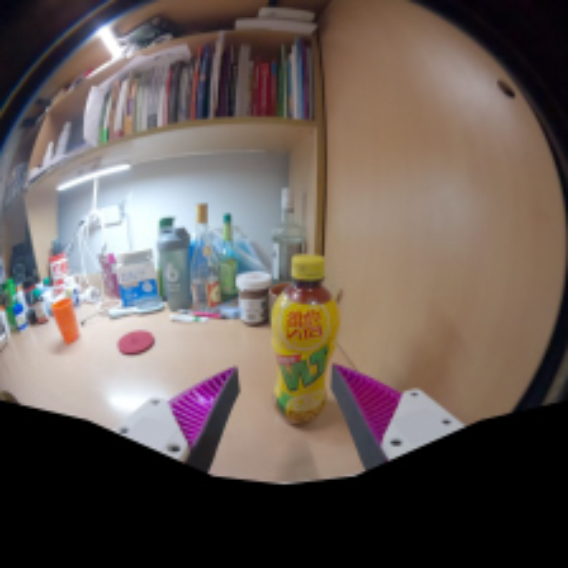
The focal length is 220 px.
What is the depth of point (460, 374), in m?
0.152
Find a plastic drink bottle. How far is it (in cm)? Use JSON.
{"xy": [305, 341], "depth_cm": 19.8}
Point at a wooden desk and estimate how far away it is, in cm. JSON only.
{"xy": [153, 381], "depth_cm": 28.8}
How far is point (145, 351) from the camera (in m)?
0.363
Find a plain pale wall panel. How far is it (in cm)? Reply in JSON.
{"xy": [432, 178], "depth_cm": 17.7}
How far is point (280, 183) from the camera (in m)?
0.776
